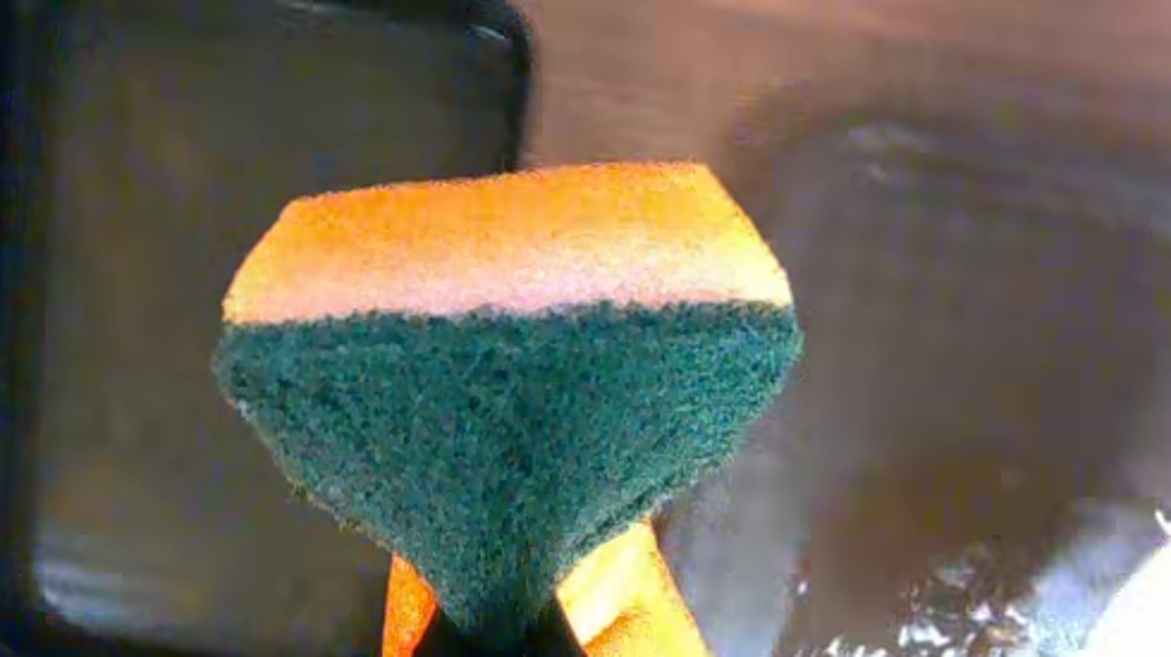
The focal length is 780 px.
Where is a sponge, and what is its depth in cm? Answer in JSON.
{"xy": [512, 345], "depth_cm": 6.9}
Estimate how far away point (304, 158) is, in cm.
27.9
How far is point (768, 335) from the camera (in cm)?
7.2
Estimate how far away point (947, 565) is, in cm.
29.5
